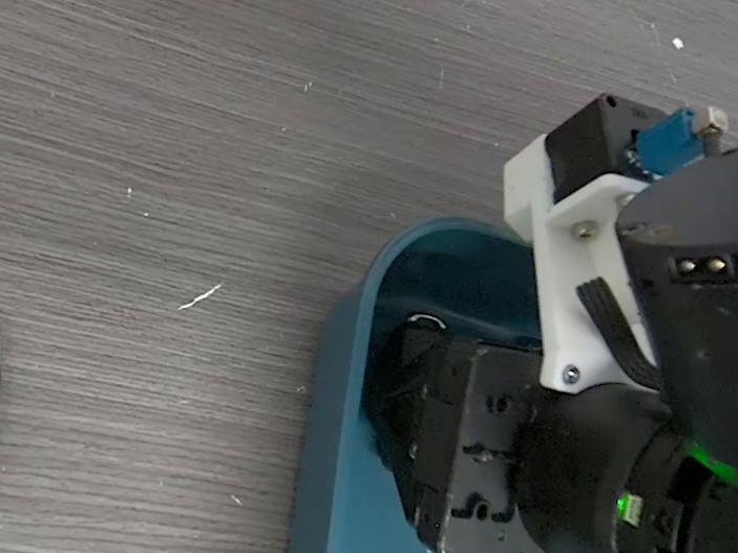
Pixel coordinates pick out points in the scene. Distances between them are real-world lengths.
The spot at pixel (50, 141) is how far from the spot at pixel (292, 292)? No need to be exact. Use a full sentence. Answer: The actual distance between the spot at pixel (292, 292) and the spot at pixel (50, 141) is close to 5 inches.
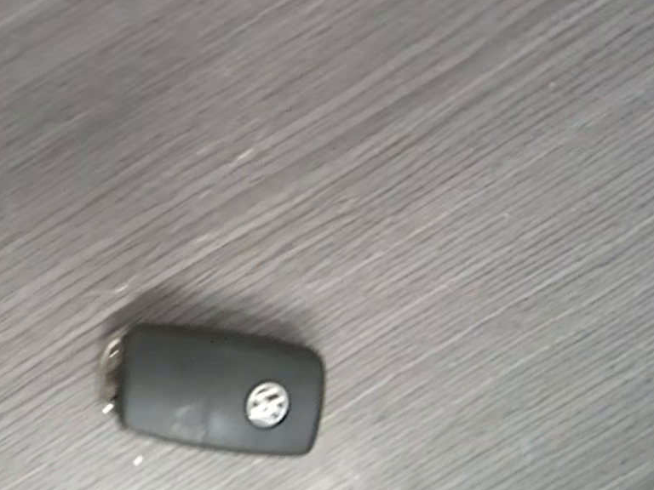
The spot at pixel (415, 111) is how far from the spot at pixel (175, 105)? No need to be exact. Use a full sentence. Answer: The actual distance between the spot at pixel (175, 105) and the spot at pixel (415, 111) is close to 3 inches.
